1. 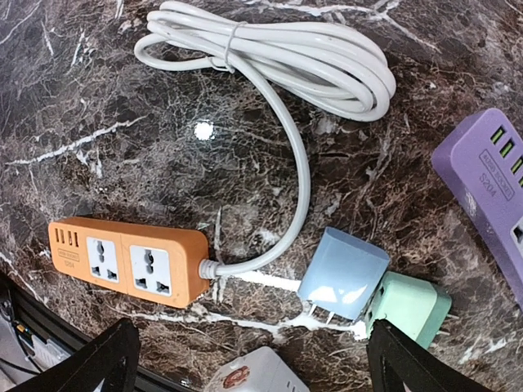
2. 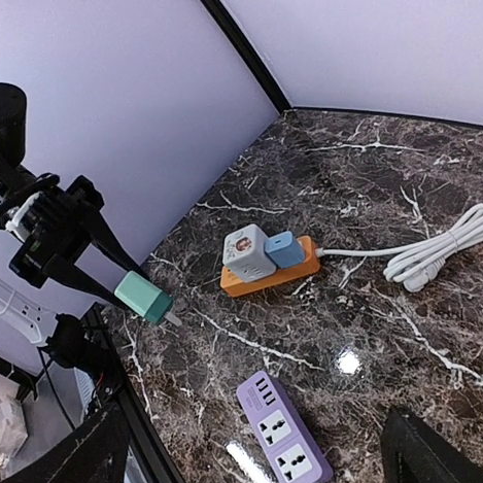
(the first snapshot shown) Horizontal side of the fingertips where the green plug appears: right
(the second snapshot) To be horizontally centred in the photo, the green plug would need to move right.
